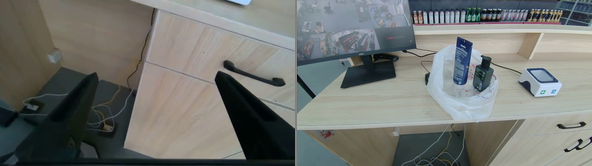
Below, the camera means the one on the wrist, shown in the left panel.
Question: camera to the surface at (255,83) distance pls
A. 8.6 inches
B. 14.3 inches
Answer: B

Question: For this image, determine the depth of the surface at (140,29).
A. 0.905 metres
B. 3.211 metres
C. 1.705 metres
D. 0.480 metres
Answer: A

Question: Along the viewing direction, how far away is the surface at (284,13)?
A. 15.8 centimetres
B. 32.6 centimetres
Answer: B

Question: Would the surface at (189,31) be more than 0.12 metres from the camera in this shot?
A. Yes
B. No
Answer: A

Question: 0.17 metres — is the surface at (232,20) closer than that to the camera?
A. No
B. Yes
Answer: A

